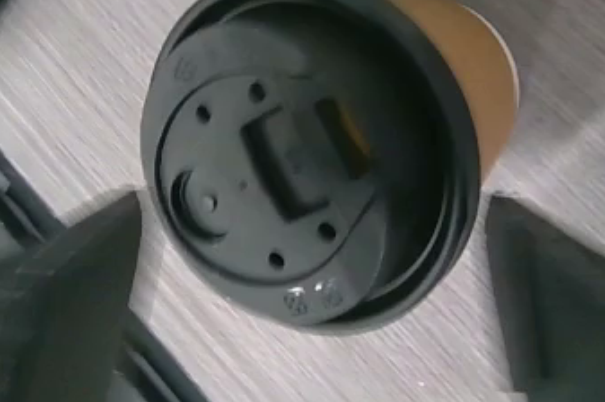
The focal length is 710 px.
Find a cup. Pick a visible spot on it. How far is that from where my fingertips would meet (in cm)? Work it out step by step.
Where the fingertips would meet: at (316, 213), depth ≈ 14.9 cm
Cup: at (329, 119), depth ≈ 14.7 cm
Ahead = object depth − fingertip depth = 14.7 − 14.9 = -0.2 cm
Right of the fingertips ≈ 0.3 cm
Down from the fingertips ≈ -2.0 cm
Total distance = √(ahead² + right² + down²) = √((-0.2)² + 0.3² + (-2.0)²) = 2.0 cm
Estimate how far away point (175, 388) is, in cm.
38.0
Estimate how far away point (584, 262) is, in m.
0.104
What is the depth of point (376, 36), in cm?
15.7
